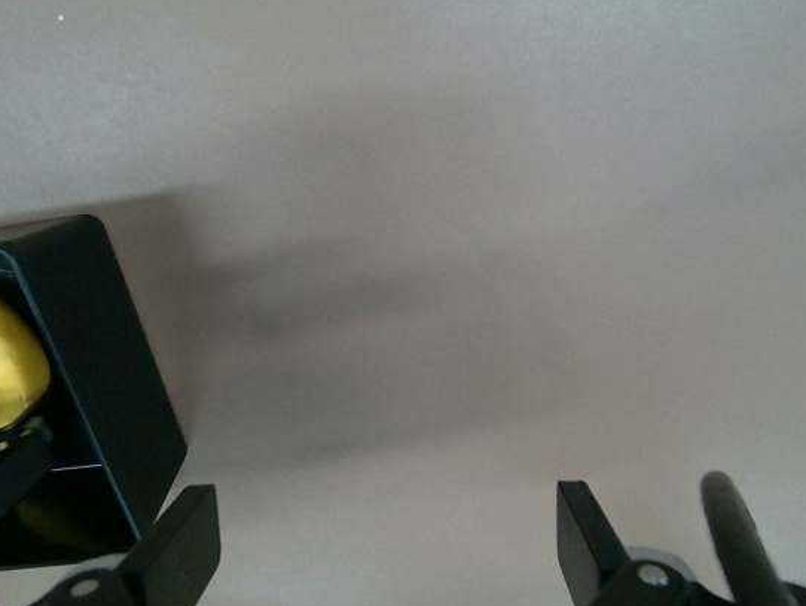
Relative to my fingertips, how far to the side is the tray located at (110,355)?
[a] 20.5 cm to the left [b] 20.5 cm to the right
a
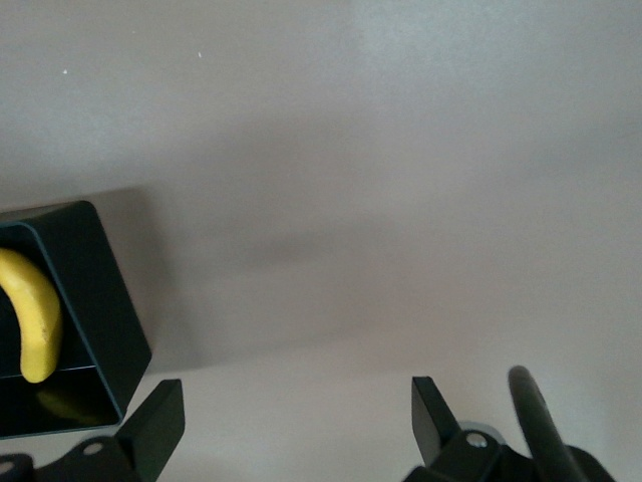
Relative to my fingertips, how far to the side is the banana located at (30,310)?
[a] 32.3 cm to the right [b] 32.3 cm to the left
b
